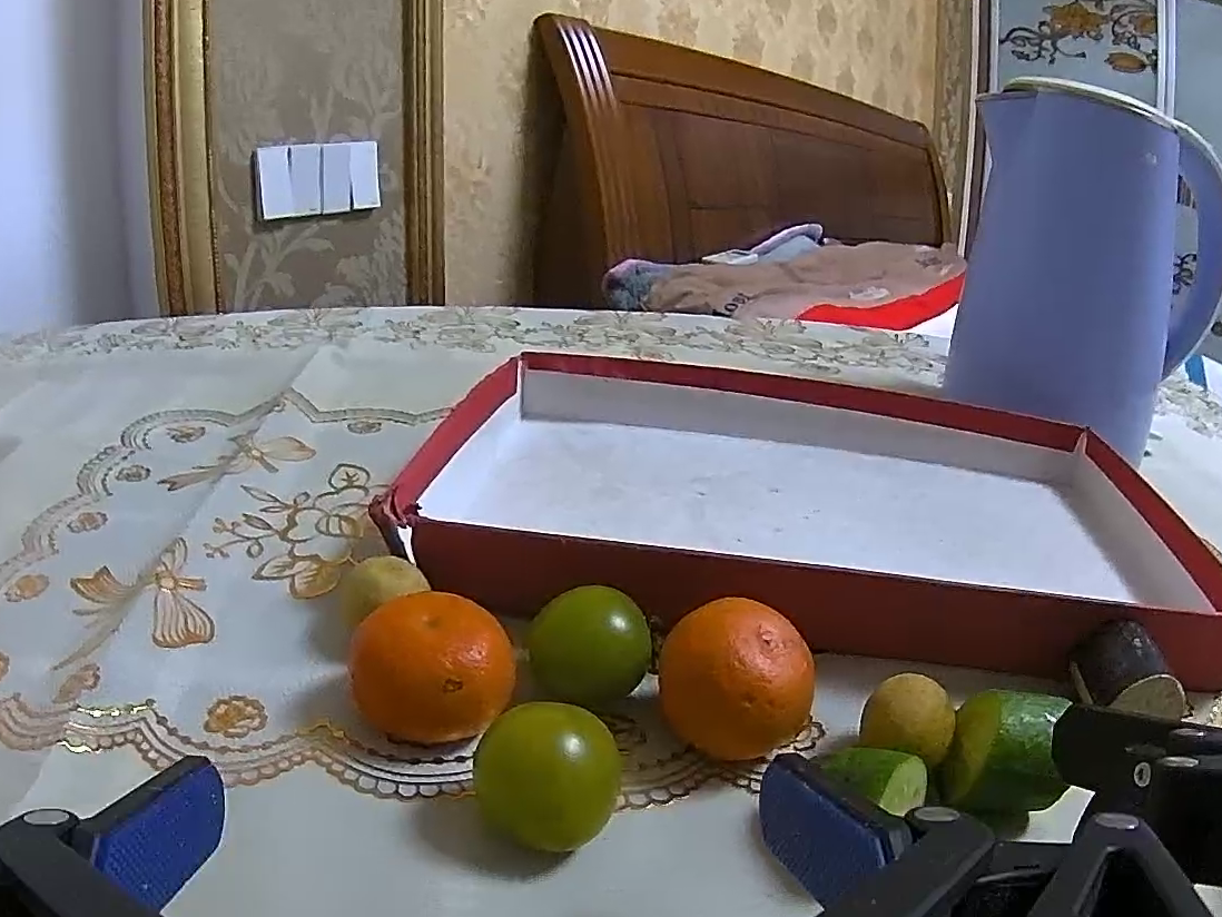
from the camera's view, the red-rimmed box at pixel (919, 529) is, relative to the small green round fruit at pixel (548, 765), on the right.
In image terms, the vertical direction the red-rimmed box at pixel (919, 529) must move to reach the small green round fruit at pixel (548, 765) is down.
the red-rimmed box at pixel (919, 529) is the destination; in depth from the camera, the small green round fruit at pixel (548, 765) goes farther
